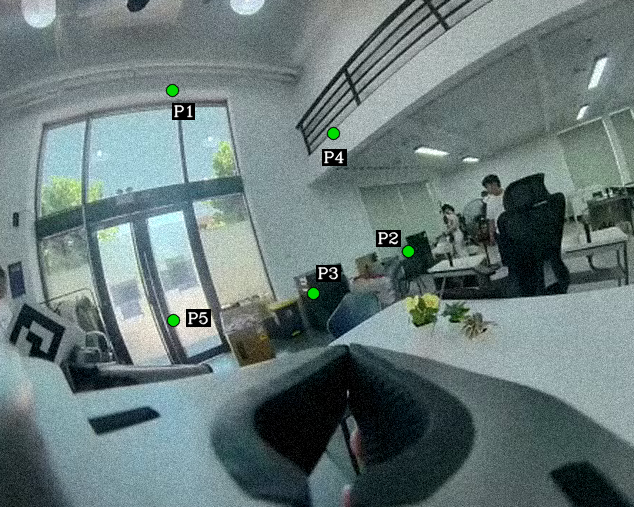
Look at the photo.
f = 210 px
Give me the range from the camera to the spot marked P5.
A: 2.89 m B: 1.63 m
A
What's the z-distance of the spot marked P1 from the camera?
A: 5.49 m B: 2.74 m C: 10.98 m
B
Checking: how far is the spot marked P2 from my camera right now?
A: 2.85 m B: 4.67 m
B
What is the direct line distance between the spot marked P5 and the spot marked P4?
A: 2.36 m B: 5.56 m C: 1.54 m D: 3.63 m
D
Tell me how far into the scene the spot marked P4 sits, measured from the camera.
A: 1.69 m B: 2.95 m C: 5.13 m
B
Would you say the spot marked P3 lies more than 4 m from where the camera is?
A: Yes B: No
B
